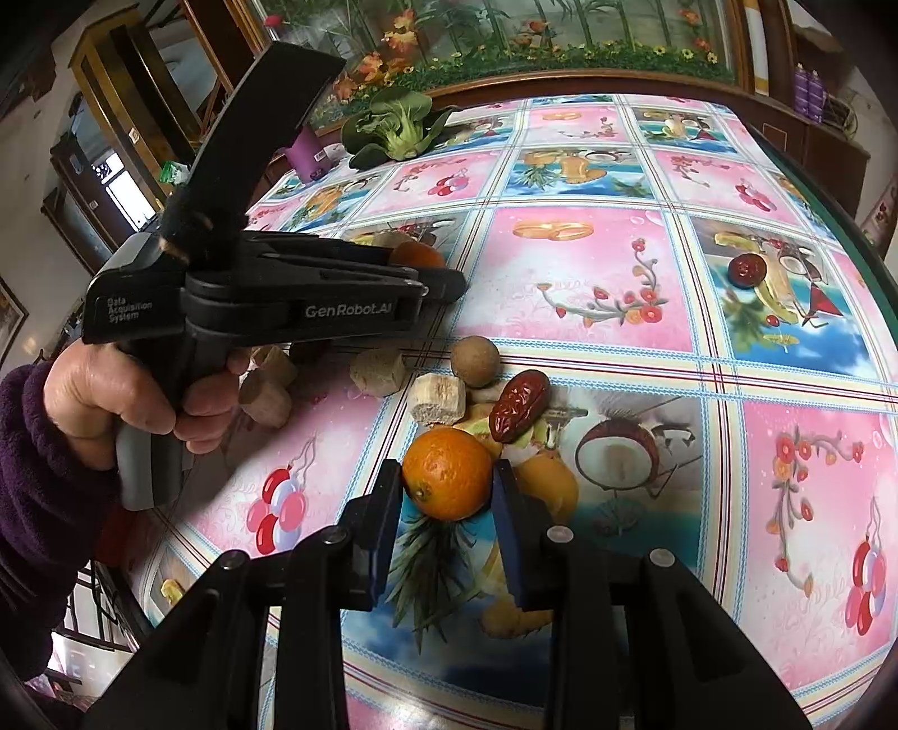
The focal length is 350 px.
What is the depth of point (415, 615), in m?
0.101
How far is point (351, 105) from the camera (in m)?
1.009
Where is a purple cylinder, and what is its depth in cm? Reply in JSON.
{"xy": [307, 155], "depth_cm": 44.0}
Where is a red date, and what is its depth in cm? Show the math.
Pixel: (525, 396)
Edge pixels: (492, 436), (544, 374)
Size in the image = √((544 - 492)² + (436 - 374)²) = 81 px
Actual size ≈ 3.1 cm
Distance from the camera = focal length × actual size / size in the image = 350 × 3.1 / 81 = 13.4 cm
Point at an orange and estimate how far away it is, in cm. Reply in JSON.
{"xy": [447, 470], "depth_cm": 10.7}
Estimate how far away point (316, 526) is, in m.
0.133
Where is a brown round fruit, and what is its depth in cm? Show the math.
Pixel: (475, 358)
Edge pixels: (462, 339), (489, 383)
Size in the image = √((489 - 462)² + (383 - 339)²) = 52 px
Actual size ≈ 2.1 cm
Distance from the camera = focal length × actual size / size in the image = 350 × 2.1 / 52 = 14.1 cm
